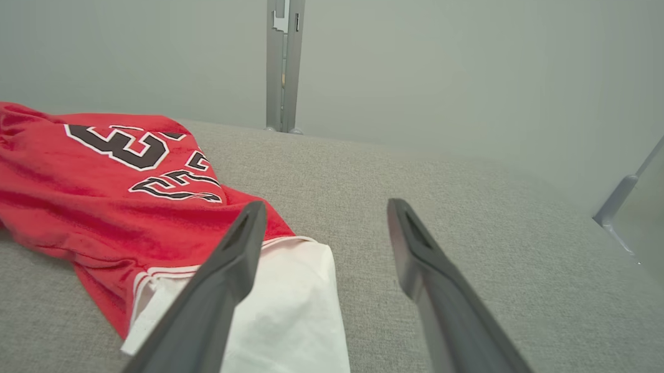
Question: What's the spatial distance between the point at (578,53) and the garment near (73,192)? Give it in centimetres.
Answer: roughly 92 cm

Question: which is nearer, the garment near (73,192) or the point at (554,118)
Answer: the garment near (73,192)

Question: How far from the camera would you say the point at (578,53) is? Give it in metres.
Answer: 0.68 m from the camera.

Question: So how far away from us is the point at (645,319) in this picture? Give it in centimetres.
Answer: Maybe 26 cm.

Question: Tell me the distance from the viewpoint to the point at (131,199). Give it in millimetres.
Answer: Approximately 209 mm.

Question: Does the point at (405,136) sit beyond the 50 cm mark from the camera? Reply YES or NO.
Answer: YES.

